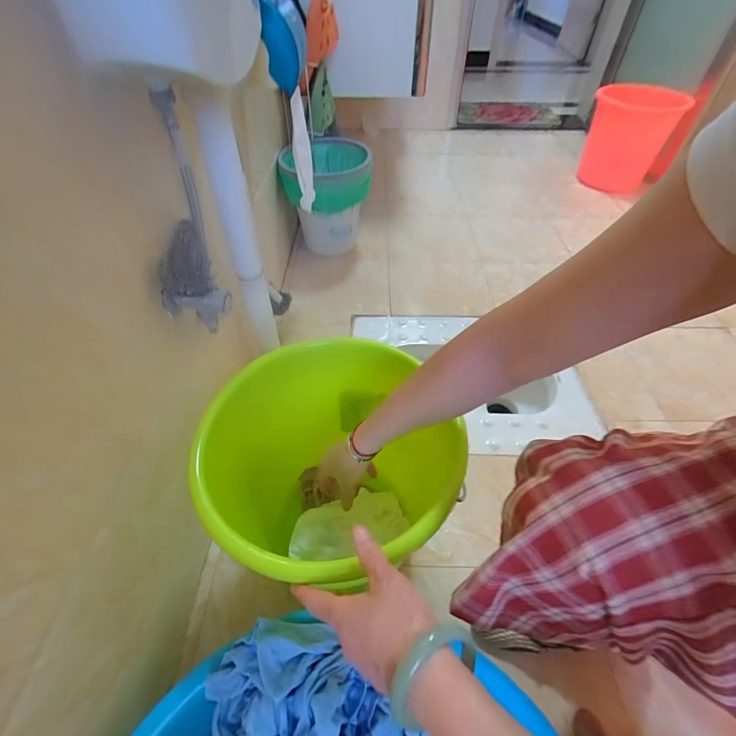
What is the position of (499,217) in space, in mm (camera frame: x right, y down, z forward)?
(481, -548, 1375)

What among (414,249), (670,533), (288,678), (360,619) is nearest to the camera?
(670,533)

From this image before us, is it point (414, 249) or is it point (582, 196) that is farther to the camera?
point (582, 196)

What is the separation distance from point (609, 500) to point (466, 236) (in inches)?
48.29

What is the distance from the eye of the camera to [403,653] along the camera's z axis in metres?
0.24

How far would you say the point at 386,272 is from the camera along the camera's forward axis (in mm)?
1202

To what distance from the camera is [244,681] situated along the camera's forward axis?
0.38m

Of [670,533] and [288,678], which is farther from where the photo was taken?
[288,678]

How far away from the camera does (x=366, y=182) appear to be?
1001 millimetres

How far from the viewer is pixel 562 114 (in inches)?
79.34

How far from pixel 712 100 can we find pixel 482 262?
1.00 m

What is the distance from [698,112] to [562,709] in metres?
1.84

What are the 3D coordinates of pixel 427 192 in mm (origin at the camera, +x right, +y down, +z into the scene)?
(239, -702, 1505)

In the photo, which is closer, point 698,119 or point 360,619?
point 360,619

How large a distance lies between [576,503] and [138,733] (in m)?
0.48

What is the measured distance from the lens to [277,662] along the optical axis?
0.37 m

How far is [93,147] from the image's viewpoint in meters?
0.50

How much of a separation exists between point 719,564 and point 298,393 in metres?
0.50

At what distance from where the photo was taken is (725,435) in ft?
0.88

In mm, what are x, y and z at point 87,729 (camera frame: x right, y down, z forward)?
(-285, 368, 383)

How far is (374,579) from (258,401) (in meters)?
0.34

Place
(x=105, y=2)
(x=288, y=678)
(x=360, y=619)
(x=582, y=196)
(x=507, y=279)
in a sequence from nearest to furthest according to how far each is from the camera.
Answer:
1. (x=360, y=619)
2. (x=288, y=678)
3. (x=105, y=2)
4. (x=507, y=279)
5. (x=582, y=196)

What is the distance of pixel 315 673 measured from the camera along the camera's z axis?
374mm
